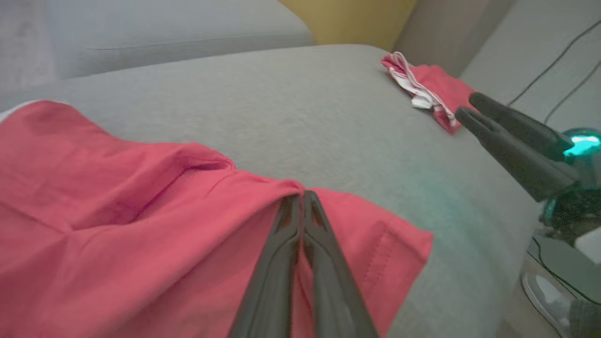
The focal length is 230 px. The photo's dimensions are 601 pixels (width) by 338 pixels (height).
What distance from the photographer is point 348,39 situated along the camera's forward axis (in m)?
0.68

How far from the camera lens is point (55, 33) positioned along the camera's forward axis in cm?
41.2

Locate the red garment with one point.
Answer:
(141, 220)

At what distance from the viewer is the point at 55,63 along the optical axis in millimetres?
395

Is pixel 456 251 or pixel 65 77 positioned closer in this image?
pixel 456 251

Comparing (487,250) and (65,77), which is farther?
(65,77)

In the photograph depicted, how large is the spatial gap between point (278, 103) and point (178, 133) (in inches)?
5.19

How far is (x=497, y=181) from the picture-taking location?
12.93 inches

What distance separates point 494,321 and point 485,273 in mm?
46

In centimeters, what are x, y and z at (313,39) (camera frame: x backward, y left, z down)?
(-67.5, -3.5, -42.3)

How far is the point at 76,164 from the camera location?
0.479 feet

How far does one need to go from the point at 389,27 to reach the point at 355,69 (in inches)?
18.25

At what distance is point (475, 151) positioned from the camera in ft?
1.16

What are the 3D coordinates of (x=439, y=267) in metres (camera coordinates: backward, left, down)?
(-0.223, -0.137, 0.086)

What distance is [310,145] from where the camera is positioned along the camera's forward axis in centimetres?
26.7

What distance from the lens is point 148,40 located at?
42.6 centimetres

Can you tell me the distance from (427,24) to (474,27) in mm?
136

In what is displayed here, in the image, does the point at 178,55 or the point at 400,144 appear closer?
the point at 400,144
